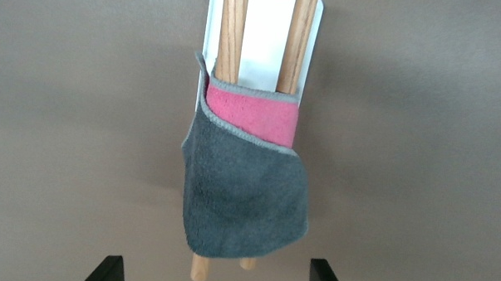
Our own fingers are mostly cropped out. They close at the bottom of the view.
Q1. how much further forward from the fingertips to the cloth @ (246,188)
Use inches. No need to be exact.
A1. Around 3 inches forward.

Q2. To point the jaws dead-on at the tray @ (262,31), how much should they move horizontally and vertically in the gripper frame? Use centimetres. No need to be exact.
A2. Move 3 centimetres to the right and 16 centimetres up.

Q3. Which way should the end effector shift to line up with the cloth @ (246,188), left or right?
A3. Right for the cloth @ (246,188).

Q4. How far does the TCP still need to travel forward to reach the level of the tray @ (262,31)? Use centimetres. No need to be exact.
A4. 14 centimetres in the pointing direction.

